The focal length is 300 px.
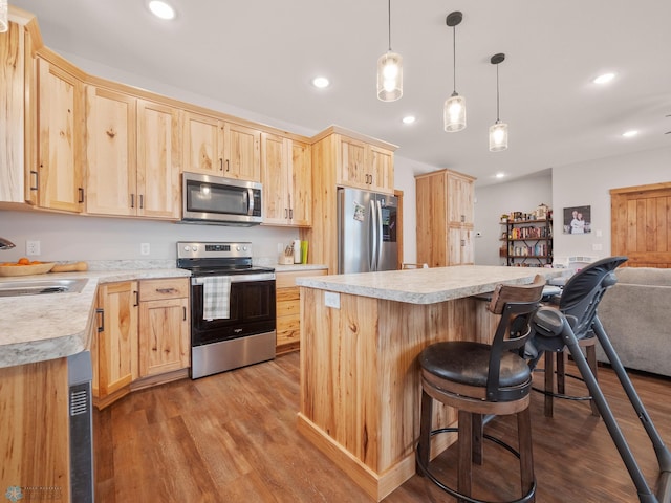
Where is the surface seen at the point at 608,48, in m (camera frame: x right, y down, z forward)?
(2.30, -1.71, 2.49)

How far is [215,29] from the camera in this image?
2.24 meters

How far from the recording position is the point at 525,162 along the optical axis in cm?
575

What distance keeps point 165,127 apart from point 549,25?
3.24 m

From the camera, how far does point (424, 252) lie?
548 centimetres

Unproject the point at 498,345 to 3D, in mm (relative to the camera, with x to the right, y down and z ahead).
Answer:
(558, 321, 1013)

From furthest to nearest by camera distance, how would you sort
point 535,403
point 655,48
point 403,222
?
1. point 403,222
2. point 655,48
3. point 535,403

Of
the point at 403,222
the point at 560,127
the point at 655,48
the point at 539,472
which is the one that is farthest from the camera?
the point at 403,222

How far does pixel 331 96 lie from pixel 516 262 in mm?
6393

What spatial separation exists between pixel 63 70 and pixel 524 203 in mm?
8271

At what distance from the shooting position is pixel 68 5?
202 cm

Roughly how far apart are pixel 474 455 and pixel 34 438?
67.7 inches

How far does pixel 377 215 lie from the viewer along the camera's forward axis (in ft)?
12.0

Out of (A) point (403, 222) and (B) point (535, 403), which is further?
(A) point (403, 222)

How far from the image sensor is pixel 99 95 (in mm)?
2367

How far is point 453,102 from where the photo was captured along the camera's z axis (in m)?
2.11

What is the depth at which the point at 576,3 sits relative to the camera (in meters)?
2.03

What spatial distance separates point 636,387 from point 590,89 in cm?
290

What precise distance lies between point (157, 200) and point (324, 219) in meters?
1.67

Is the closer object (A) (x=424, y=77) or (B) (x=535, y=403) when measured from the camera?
(B) (x=535, y=403)

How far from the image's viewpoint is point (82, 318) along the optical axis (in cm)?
75

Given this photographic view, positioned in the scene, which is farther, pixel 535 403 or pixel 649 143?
pixel 649 143

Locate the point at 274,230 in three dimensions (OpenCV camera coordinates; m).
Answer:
(-0.75, -0.26, 3.64)
